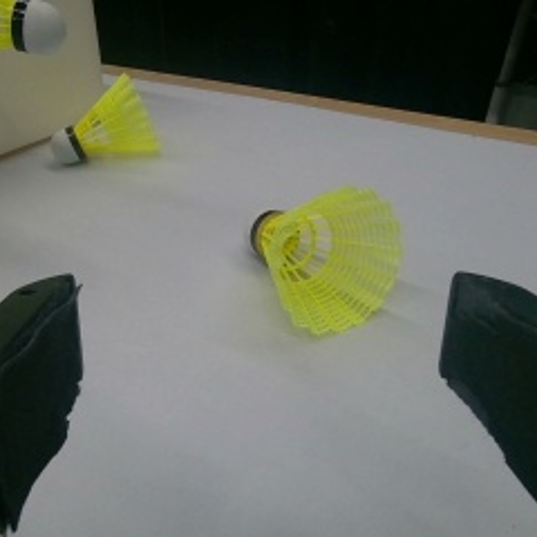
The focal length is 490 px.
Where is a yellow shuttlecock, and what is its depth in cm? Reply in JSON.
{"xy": [327, 247], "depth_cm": 25.6}
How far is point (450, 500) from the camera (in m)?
0.153
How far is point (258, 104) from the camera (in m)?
0.497
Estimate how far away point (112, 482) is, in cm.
16.1
